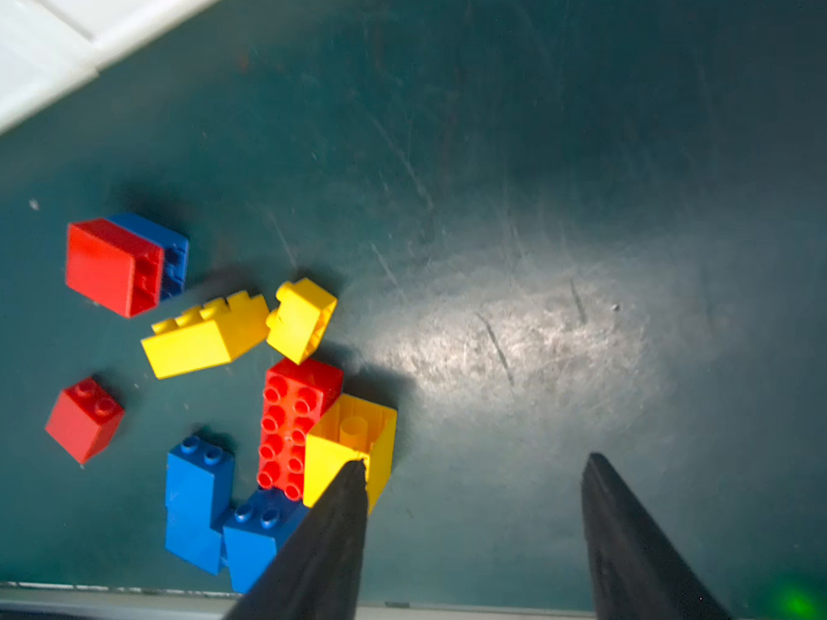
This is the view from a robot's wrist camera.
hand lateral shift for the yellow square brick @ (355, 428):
4.9 cm left.
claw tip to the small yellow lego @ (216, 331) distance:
14.5 cm.
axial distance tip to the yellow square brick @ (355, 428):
7.7 cm.
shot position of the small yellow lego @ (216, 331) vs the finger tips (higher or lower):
Higher.
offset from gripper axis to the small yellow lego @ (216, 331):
11.0 cm left; 2.7 cm down.
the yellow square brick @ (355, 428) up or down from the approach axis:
Down.
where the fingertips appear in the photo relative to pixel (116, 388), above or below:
Below.
